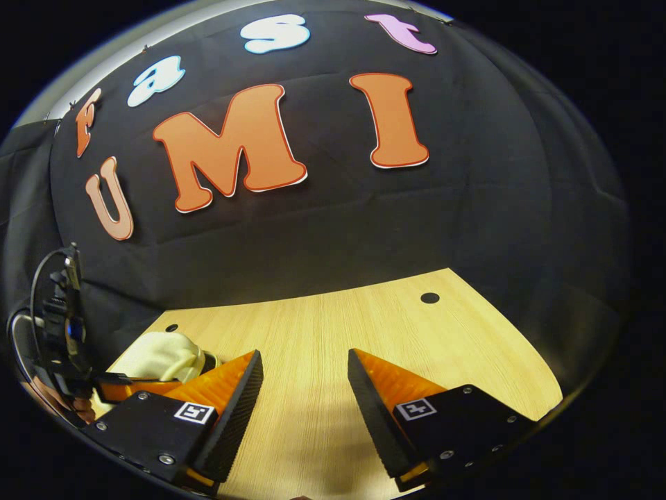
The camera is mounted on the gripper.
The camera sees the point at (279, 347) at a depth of 46.5 cm.
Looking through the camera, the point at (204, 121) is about 38.0 cm away.
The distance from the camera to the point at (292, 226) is 53.6 cm.
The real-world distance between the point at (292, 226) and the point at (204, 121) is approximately 37.7 cm.
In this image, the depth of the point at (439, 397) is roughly 7.2 cm.
